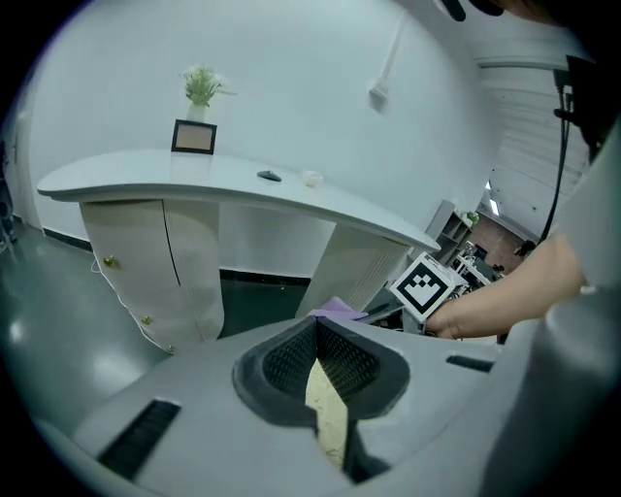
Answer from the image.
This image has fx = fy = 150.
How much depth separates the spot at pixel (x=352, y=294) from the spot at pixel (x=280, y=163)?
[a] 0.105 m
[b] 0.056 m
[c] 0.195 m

[a] 0.105 m

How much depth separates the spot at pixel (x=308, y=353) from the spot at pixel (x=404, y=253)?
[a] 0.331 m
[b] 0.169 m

[a] 0.331 m

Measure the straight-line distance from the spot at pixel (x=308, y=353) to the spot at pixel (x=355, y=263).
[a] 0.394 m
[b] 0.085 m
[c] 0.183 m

[a] 0.394 m

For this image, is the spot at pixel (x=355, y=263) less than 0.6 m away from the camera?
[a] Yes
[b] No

[a] Yes

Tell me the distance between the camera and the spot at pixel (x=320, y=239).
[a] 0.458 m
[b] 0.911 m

[b] 0.911 m

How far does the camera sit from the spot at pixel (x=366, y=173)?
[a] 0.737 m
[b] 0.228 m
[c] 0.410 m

[a] 0.737 m

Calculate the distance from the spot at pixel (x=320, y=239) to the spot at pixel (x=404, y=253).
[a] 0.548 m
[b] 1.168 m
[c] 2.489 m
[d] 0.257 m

[a] 0.548 m

